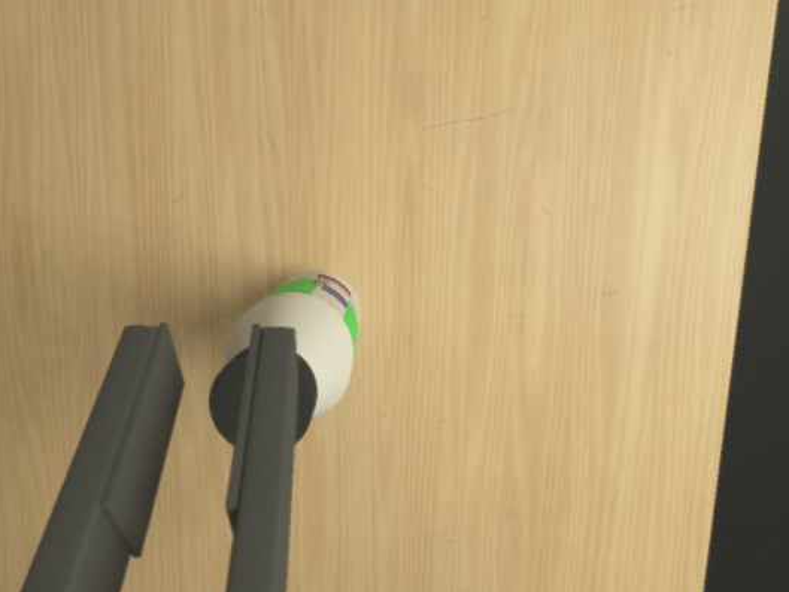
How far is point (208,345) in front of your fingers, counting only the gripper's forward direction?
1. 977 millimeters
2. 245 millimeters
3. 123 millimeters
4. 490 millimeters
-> 3
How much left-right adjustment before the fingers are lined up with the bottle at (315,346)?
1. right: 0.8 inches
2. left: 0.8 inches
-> 1
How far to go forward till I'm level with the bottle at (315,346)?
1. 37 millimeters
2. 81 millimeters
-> 1
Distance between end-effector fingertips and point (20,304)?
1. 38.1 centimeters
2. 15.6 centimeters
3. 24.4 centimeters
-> 3
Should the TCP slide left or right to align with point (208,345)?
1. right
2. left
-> 2
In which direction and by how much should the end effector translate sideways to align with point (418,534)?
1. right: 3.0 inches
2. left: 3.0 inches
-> 1
